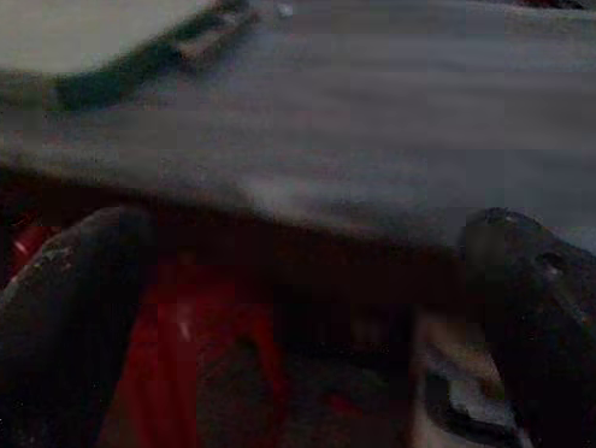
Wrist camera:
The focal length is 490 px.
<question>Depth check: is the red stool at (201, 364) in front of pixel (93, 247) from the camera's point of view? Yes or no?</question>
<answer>no</answer>
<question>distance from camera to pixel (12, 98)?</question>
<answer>26.8 cm</answer>
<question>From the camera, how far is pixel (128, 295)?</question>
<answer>8.6 cm</answer>
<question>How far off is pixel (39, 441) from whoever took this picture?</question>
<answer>6.0 cm</answer>
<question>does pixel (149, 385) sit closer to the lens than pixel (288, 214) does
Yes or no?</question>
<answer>no</answer>
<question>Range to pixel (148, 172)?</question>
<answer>22.1 cm</answer>
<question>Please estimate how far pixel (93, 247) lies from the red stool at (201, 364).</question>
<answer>53.3 cm</answer>
